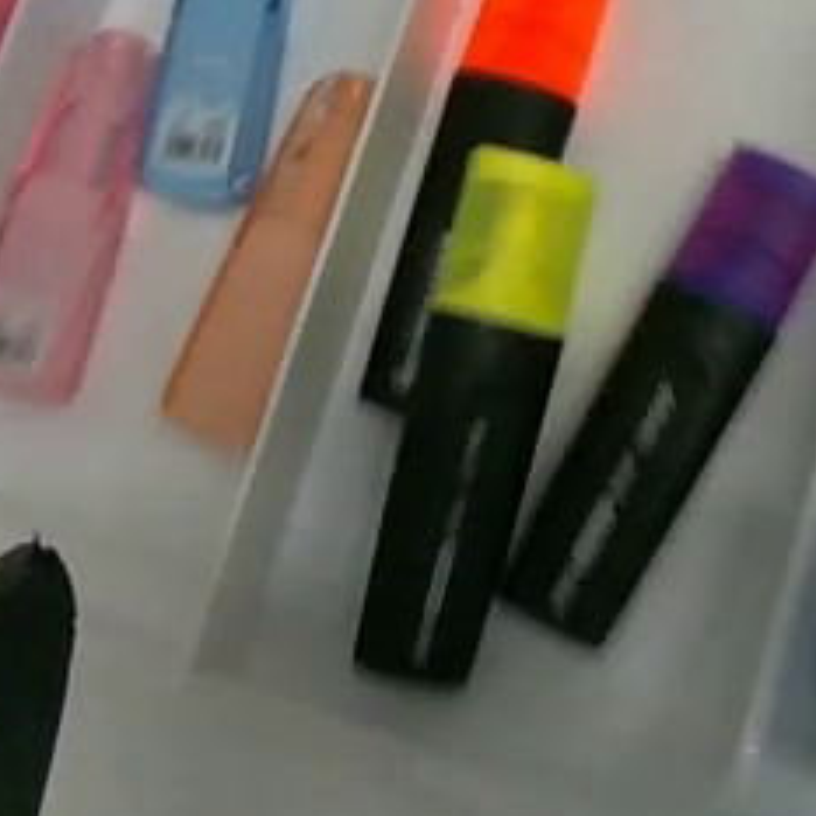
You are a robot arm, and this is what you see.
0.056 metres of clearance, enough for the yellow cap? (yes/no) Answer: Yes
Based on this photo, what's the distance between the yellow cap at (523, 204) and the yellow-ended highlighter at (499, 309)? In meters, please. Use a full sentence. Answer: The real-world distance between the yellow cap at (523, 204) and the yellow-ended highlighter at (499, 309) is approximately 0.021 metres.
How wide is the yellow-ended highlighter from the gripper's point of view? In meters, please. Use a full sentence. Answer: To fit around the yellow-ended highlighter, the fingers should spread 0.026 metres.
